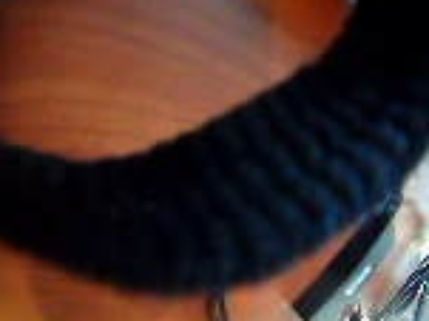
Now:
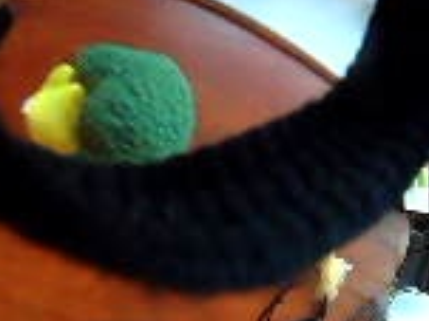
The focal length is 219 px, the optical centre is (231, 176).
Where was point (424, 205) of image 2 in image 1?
out of view
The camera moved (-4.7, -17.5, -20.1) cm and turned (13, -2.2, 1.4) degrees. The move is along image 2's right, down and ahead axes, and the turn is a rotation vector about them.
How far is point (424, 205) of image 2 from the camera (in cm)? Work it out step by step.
Match in image 1: out of view, so can't triangulate
Depth by eye ≈ 35.7 cm
